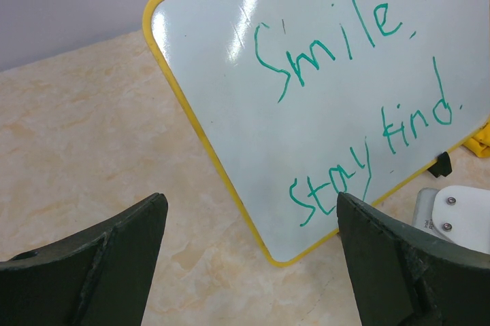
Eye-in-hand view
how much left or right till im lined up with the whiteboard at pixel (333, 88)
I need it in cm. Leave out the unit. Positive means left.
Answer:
-7.6
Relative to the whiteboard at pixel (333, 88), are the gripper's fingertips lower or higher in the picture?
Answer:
lower
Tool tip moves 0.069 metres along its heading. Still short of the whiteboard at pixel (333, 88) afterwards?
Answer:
yes
